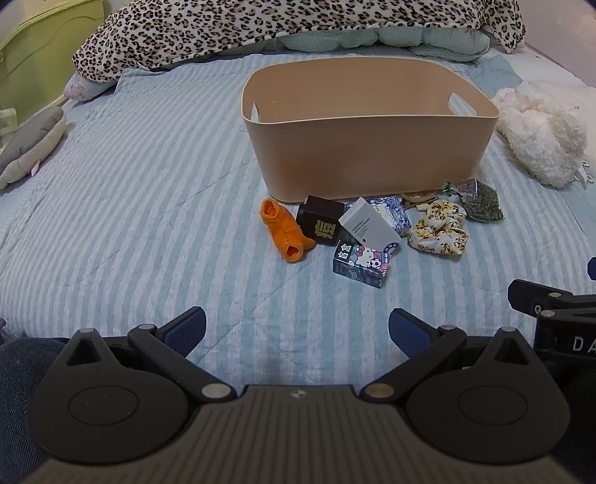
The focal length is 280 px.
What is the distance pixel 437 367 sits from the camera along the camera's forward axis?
6.9 centimetres

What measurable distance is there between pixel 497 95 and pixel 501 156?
174 millimetres

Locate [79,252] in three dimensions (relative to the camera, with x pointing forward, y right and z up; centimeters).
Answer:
(30.0, -30.8, -1.4)

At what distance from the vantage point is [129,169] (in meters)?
0.40

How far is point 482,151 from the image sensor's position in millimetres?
262

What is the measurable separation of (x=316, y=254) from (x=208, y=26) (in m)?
0.77

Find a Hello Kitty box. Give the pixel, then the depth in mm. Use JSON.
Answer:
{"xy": [363, 264], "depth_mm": 244}

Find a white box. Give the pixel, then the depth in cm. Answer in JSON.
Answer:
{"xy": [368, 227], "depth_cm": 24.8}

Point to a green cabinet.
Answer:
[41,56]

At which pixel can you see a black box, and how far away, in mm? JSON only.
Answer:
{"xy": [320, 223], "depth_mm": 269}

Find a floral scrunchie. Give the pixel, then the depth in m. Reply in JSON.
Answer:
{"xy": [439, 229], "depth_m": 0.270}

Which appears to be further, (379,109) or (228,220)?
(379,109)

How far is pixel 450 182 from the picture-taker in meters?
0.30

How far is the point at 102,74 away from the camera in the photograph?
25.16 inches

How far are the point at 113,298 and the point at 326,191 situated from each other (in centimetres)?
27.5

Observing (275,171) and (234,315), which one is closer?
(234,315)

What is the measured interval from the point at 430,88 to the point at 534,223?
260 mm

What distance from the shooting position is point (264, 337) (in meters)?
0.24

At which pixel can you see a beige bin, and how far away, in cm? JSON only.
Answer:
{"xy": [368, 152], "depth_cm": 25.7}

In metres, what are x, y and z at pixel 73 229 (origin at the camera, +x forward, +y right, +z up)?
(0.330, -0.353, 0.022)

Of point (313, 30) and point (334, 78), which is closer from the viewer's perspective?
point (334, 78)

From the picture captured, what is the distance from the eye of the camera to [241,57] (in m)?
0.68

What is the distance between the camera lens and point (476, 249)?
26.7 cm
